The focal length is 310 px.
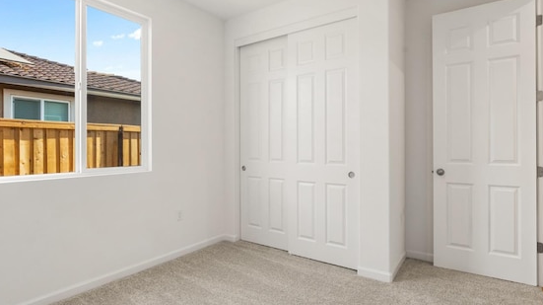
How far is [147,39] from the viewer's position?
301cm

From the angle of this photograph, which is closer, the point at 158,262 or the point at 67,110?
the point at 67,110

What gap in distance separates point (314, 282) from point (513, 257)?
66.5 inches

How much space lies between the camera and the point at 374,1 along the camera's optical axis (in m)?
2.72

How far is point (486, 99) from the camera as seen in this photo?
9.20 feet

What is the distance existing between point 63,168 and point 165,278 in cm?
124

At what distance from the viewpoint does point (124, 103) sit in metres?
2.91

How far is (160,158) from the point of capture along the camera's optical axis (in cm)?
306

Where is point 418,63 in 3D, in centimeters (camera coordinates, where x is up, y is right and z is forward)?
(89, 148, 321)

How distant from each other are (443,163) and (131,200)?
2932 millimetres

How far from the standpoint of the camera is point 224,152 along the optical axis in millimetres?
3851

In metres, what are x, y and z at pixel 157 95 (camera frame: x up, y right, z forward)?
(0.56, -1.12, 3.03)

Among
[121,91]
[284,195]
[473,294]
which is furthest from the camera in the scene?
[284,195]

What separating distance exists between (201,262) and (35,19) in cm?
246

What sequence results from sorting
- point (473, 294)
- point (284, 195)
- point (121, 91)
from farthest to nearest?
point (284, 195), point (121, 91), point (473, 294)

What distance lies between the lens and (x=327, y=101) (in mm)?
3087

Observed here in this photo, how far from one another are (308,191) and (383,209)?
80 cm

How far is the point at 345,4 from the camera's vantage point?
289 centimetres

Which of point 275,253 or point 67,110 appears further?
point 275,253

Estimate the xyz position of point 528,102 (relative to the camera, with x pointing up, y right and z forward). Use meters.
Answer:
(0.41, 2.11, 2.63)

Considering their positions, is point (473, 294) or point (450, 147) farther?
point (450, 147)

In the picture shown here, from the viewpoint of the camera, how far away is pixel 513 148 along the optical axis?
8.83ft

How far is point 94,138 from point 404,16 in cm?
320
